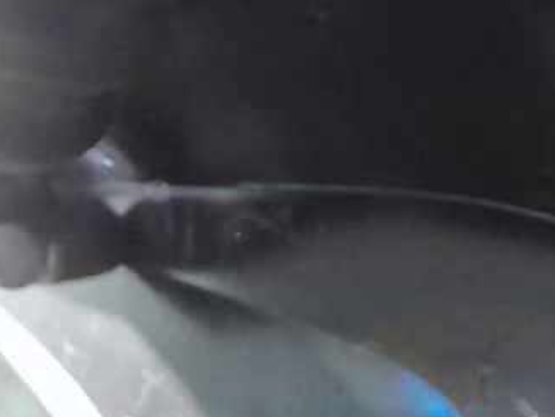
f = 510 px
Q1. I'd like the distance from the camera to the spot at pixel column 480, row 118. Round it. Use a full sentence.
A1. The depth of the spot at pixel column 480, row 118 is 8 cm.

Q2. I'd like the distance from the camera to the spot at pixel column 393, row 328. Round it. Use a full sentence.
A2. The depth of the spot at pixel column 393, row 328 is 8 cm.

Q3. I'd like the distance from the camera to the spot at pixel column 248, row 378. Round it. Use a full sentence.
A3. The depth of the spot at pixel column 248, row 378 is 9 cm.

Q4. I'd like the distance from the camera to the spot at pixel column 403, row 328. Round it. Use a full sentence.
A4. The depth of the spot at pixel column 403, row 328 is 8 cm.

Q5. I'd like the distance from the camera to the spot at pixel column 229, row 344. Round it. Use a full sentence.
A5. The depth of the spot at pixel column 229, row 344 is 9 cm.

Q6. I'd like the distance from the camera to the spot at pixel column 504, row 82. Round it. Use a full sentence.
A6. The depth of the spot at pixel column 504, row 82 is 7 cm.

